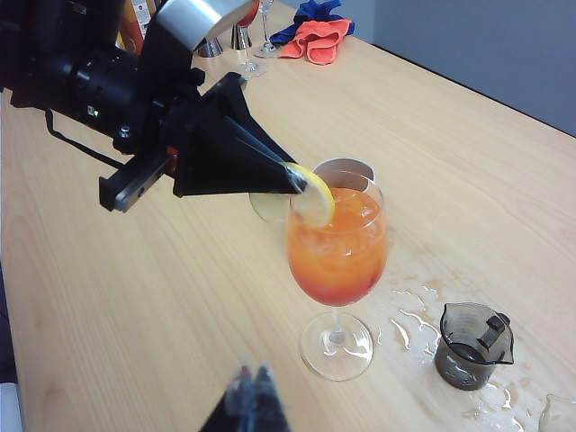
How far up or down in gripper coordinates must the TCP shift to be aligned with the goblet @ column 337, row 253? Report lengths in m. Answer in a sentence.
The up/down move of the end effector in its own frame that lines it up with the goblet @ column 337, row 253 is 0.081 meters down.

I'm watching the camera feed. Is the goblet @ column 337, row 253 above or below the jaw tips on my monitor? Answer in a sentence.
In the image, the goblet @ column 337, row 253 is above the jaw tips.

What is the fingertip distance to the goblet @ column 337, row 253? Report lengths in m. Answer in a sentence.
The gap from the gripper tips to the goblet @ column 337, row 253 is around 0.178 meters.

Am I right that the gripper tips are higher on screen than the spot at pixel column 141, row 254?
No.

